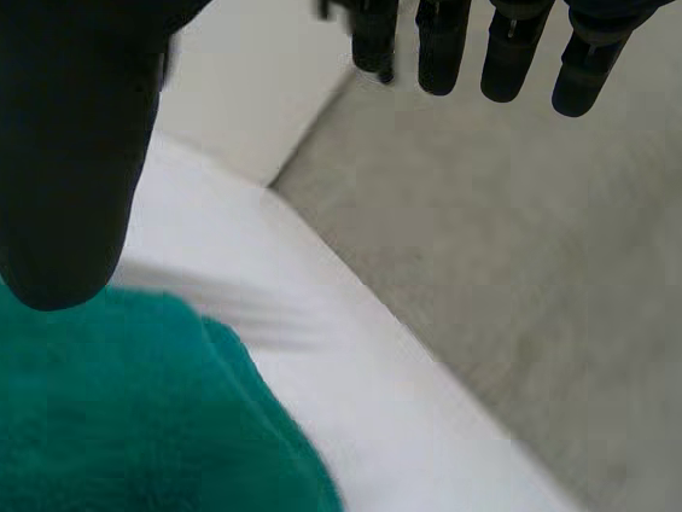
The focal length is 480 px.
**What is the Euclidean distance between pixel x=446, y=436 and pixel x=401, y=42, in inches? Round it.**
Roughly 28in.

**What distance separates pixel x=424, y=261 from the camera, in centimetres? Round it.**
Roughly 79cm.

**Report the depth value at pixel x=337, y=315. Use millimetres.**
Roughly 615mm.

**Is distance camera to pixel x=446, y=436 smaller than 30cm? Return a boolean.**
False

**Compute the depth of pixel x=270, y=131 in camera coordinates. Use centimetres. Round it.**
Roughly 93cm.

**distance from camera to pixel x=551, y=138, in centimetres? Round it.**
Roughly 71cm.

